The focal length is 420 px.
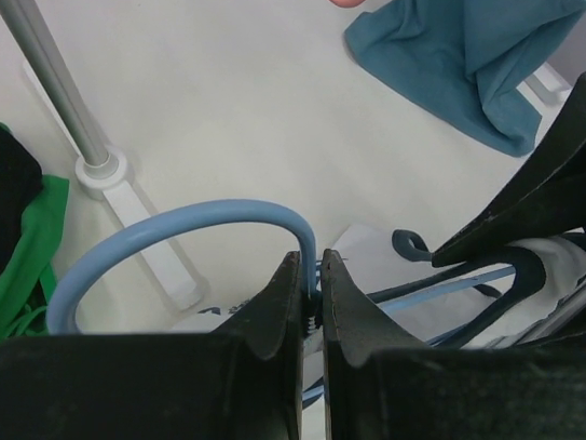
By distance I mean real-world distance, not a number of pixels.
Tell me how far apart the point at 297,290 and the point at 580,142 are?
4.91 inches

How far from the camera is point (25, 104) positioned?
52.1 cm

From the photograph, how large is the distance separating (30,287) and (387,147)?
16.72 inches

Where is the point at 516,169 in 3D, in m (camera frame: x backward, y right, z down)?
(-0.561, 0.306, -0.069)

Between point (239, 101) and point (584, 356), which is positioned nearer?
point (584, 356)

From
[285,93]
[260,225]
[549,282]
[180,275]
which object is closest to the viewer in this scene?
[549,282]

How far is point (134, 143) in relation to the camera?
51.6cm

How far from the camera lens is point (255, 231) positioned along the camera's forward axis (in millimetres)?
486

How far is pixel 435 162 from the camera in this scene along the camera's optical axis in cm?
55.1

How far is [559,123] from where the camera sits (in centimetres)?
16.2

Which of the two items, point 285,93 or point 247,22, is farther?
point 247,22

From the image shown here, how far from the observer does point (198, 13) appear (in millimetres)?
612

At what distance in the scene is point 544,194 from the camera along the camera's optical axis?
0.17 meters

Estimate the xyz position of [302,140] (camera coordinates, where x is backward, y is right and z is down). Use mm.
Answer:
(-542, 13, -103)

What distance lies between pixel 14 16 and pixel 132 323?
285mm

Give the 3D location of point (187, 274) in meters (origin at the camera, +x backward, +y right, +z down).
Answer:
(-0.440, -0.108, 0.055)

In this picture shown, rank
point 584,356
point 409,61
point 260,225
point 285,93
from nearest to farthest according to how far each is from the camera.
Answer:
point 584,356 → point 260,225 → point 285,93 → point 409,61

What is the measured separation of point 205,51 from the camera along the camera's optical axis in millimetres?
585

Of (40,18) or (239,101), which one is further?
(239,101)

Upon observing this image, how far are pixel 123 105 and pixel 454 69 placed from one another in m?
0.47

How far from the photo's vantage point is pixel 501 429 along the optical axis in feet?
0.10

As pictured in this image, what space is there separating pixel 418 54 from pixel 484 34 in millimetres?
113

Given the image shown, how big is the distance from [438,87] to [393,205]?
0.21 metres
